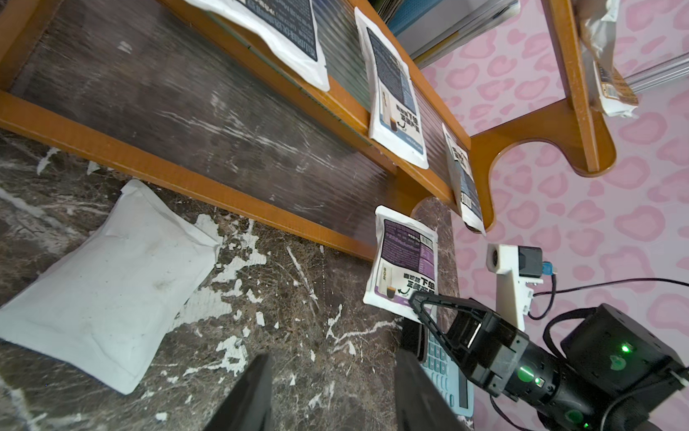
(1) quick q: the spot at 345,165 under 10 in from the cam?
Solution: no
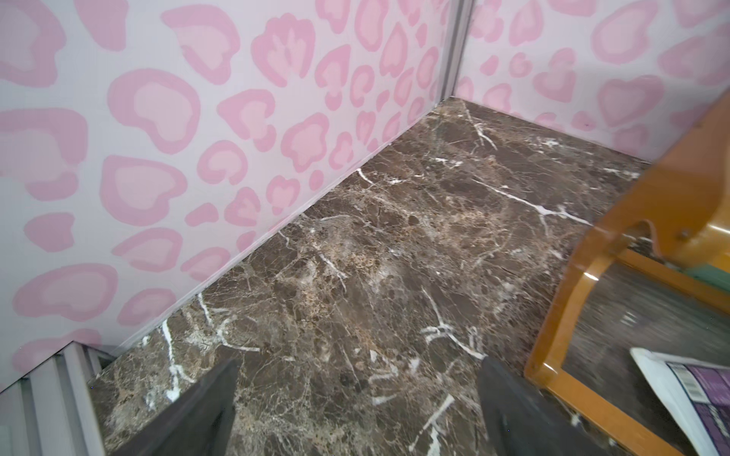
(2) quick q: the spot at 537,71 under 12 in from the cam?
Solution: no
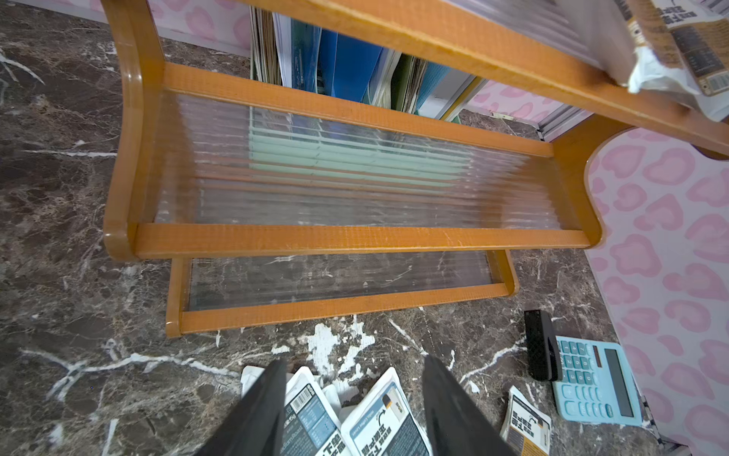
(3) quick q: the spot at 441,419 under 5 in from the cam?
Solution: yes
